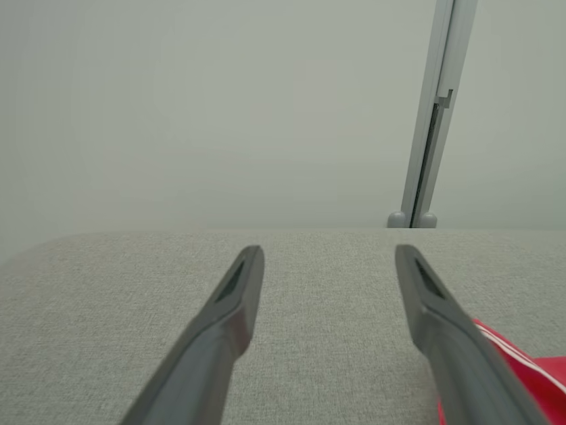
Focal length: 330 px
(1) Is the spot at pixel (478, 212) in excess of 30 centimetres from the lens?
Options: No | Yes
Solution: Yes
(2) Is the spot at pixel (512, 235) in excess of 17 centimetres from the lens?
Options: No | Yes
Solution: Yes
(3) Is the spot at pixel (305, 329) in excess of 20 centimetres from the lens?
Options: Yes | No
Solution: Yes
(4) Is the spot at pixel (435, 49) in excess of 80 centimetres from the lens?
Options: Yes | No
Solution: No
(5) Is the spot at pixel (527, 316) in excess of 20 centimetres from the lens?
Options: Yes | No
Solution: Yes
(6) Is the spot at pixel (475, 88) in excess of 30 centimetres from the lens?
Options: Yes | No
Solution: Yes
